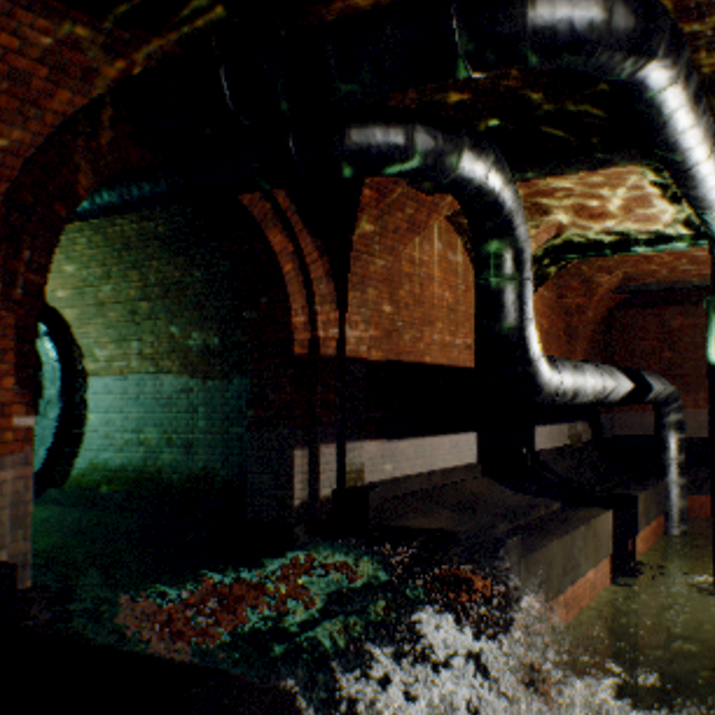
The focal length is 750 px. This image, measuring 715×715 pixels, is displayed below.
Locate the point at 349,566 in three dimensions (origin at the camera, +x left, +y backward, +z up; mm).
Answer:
(44, -8073, -2236)

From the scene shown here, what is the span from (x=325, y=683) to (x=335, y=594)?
7.92 feet

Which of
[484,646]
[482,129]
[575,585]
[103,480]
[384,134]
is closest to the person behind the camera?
[384,134]

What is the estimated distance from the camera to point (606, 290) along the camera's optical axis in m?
16.9

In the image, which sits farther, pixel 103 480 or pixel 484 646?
pixel 103 480

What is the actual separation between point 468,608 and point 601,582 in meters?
5.30

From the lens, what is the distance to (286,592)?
7663 mm

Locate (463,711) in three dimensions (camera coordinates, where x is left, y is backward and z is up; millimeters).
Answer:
(-1018, -6899, -3284)

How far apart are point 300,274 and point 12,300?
3651 millimetres

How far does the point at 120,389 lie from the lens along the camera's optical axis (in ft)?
36.8

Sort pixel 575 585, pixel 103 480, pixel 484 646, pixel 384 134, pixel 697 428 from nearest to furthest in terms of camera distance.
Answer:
pixel 384 134 → pixel 484 646 → pixel 575 585 → pixel 103 480 → pixel 697 428

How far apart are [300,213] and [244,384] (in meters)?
2.55

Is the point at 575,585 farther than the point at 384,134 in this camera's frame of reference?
Yes

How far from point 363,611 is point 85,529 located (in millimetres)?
5042

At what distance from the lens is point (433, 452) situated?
11496 mm

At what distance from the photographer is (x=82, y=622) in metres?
6.55

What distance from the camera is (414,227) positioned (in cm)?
960

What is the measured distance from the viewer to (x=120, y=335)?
11.2 meters

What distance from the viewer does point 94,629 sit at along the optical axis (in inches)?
249

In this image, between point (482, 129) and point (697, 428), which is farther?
point (697, 428)

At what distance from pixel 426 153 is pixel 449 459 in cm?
671

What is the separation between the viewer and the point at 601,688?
11.0m

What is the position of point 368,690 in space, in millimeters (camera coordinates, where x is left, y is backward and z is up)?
(-113, -5859, -2588)
